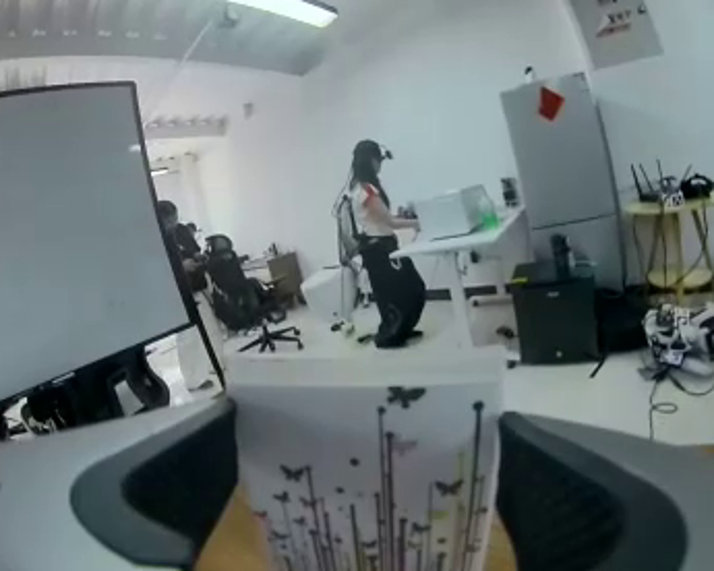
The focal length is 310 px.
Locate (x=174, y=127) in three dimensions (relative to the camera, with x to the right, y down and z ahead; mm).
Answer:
(-2549, -2135, 3647)

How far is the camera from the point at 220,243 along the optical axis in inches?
100.00

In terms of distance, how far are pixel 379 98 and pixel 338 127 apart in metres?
0.566

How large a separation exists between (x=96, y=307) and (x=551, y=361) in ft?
6.527

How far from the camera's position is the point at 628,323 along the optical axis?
1306mm

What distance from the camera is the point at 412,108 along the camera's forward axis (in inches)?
96.31

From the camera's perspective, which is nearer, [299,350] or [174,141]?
[299,350]

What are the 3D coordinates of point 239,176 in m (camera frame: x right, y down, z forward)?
(-1.752, -1.575, 4.273)

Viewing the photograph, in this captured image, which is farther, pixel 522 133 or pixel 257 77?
pixel 257 77

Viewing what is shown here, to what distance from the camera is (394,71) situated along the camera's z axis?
7.942ft

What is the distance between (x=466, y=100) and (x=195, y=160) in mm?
4683

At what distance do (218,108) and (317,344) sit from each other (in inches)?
134.78

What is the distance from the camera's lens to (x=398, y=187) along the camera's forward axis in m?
2.795

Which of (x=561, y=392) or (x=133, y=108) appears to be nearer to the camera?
(x=133, y=108)

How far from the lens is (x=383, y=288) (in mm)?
2156

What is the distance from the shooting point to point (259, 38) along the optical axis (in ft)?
7.819

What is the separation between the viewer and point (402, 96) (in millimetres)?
2459

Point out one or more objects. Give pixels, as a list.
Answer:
- card (367,514)
